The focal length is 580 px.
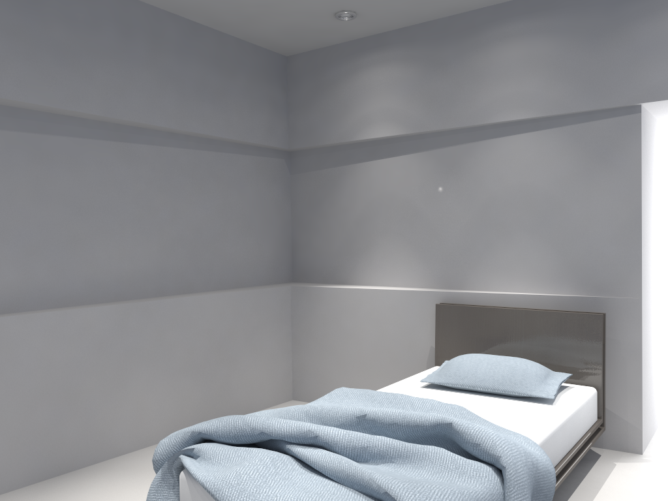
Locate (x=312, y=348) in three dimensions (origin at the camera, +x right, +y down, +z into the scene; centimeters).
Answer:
(-17, 75, 445)

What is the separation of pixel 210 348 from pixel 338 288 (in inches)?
40.3

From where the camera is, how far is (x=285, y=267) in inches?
190

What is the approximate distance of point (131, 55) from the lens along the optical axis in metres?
3.51

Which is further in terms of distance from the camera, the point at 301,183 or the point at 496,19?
the point at 301,183

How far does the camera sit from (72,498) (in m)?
2.87

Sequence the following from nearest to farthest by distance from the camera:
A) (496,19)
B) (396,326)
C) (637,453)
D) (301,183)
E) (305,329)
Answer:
(637,453)
(496,19)
(396,326)
(305,329)
(301,183)

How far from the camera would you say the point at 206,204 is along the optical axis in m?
4.14

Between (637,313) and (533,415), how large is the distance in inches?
42.3

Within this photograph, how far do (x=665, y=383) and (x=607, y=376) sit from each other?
0.96 metres

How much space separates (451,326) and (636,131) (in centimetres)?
159

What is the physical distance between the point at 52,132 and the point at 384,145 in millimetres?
2224

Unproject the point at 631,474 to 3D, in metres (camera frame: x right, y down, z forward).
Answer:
(1.57, 1.18, 3.05)

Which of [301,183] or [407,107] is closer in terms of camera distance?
[407,107]

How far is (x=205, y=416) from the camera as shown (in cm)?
391

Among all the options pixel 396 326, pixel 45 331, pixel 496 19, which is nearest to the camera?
pixel 45 331

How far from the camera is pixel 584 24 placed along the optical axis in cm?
340

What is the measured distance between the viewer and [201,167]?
411 centimetres

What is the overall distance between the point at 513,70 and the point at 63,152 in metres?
2.76

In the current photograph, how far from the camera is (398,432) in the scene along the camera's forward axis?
2237mm

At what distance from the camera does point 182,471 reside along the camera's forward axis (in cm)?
215

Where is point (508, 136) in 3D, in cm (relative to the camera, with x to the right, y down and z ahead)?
(113, -74, 374)

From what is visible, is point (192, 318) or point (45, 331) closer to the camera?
point (45, 331)
